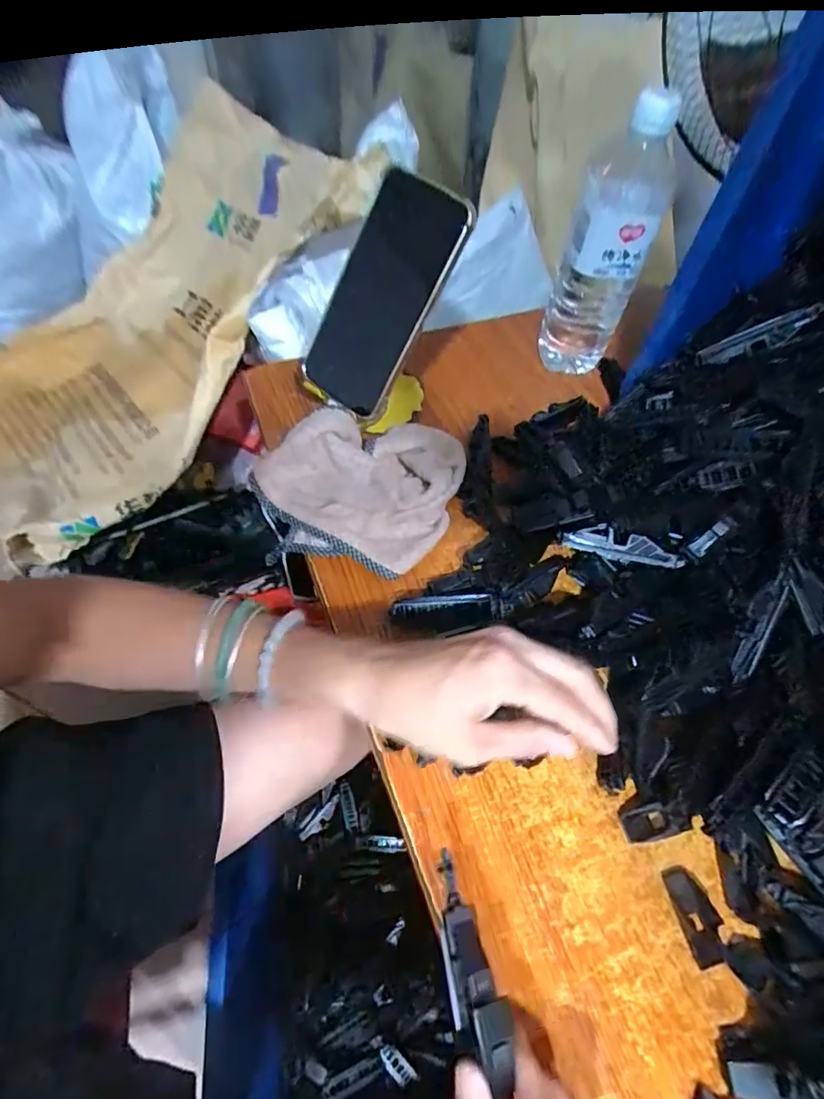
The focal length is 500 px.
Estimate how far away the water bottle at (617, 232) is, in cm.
44.5
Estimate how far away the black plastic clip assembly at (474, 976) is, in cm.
22.8
